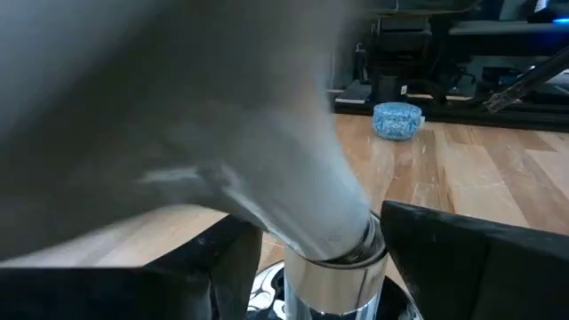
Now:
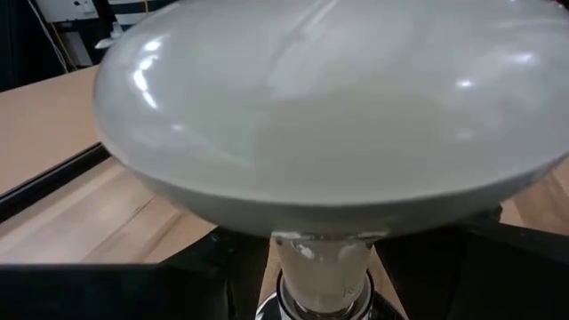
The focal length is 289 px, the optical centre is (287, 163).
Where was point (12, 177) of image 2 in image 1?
out of view
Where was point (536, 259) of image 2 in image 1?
on the gripper
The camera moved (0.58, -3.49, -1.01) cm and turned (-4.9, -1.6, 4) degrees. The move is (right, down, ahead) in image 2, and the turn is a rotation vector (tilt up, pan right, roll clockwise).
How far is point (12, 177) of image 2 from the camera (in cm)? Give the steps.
Match in image 1: out of view, so can't triangulate
Depth: about 39.2 cm
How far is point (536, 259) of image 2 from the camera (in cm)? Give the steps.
Match in image 1: it moves with the camera, so can't triangulate
Depth: about 4.9 cm
